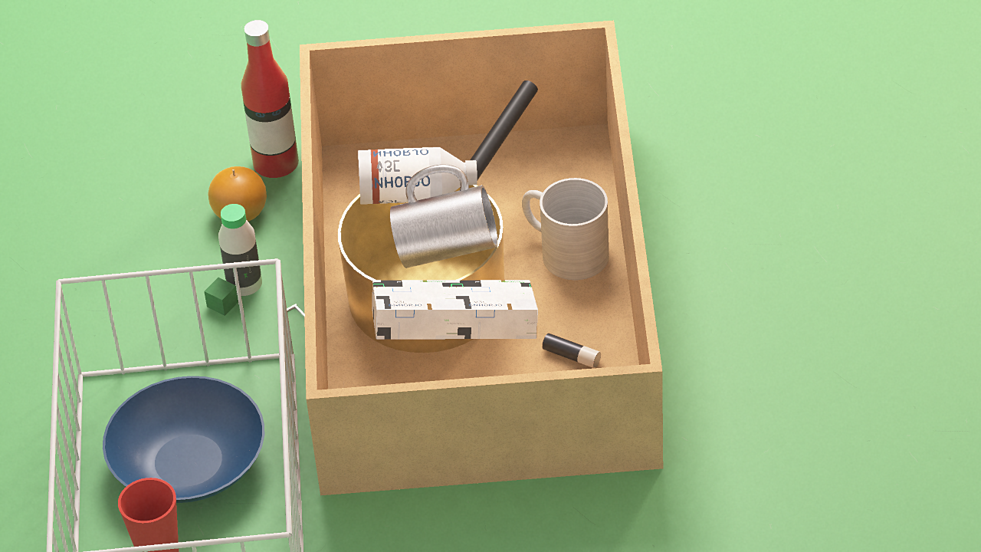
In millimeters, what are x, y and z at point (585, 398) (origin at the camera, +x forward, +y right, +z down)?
(3134, 107, 138)

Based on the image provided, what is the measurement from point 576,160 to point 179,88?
21.92 inches

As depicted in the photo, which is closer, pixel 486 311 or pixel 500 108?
pixel 486 311

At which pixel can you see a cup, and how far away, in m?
(149, 513), 3.161 m

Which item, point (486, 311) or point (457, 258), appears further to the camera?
point (457, 258)

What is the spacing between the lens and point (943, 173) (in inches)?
139.58

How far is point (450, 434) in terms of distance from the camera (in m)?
3.164

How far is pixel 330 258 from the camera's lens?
349.1 centimetres

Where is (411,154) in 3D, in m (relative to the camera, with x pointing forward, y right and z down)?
(3.358, -0.096, -0.147)

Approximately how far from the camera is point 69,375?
3.380 metres

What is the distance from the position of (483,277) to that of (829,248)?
0.455 metres

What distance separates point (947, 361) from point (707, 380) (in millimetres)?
288

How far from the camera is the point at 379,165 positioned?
3.348m

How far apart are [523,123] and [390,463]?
2.032 ft

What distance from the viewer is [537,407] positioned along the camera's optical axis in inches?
123.63

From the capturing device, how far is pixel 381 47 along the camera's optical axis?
3.518m

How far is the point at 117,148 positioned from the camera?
3655mm

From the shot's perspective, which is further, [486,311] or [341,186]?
[341,186]

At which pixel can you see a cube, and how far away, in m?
(221, 296), 3.420 m
